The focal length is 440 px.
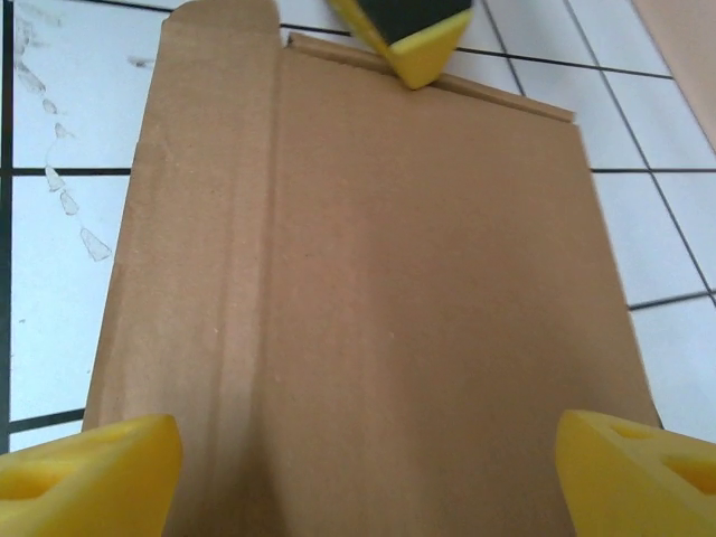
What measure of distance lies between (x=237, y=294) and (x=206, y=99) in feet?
0.26

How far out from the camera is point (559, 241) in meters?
0.20

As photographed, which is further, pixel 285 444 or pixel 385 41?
pixel 385 41

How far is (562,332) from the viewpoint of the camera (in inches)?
7.15

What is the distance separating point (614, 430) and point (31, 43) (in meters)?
0.26

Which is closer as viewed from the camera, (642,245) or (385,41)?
(385,41)

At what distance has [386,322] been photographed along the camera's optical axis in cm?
15.6

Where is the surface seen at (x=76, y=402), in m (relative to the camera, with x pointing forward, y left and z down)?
(0.155, 0.099, 0.046)

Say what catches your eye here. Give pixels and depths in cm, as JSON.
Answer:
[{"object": "paper box", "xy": [392, 280], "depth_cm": 16.3}]

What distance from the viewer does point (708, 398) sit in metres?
0.27

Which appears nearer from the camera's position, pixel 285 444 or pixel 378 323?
pixel 285 444

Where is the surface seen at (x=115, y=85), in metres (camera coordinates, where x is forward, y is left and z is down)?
(0.205, 0.113, -0.088)

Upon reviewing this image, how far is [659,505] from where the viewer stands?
0.06 meters

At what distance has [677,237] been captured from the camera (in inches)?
12.45

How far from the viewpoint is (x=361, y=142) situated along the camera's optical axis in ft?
0.60

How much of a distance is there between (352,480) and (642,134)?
0.36 meters

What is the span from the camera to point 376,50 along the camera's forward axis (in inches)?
7.51

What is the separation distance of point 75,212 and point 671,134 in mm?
432
